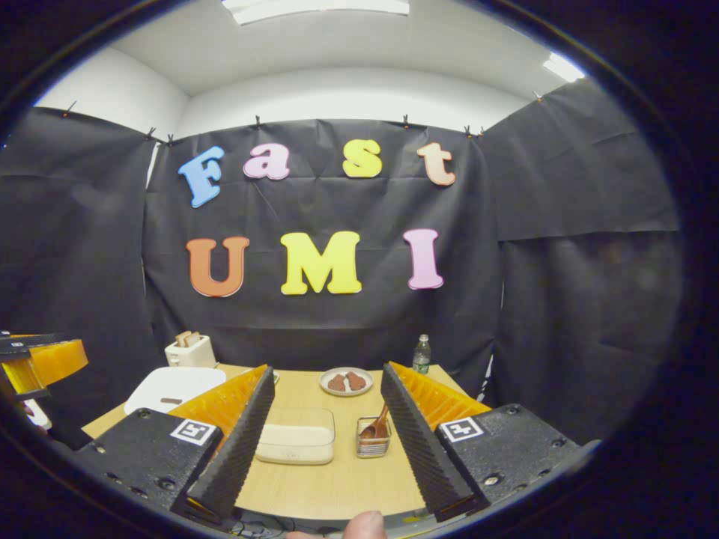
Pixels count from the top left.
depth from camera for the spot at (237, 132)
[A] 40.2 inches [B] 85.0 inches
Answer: A
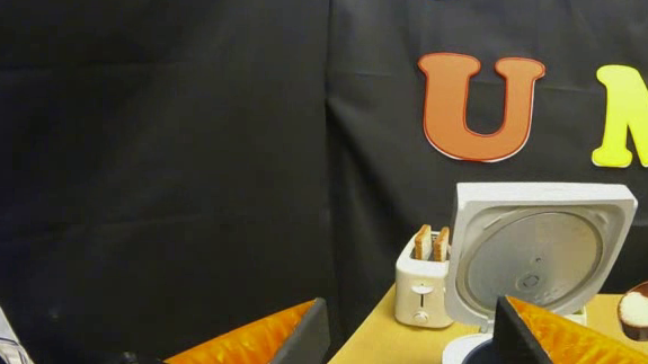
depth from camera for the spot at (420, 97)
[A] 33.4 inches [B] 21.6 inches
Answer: A
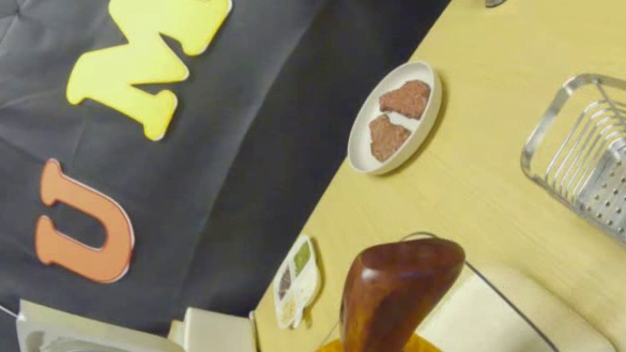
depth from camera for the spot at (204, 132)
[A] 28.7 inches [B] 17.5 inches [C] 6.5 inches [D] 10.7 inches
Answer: A
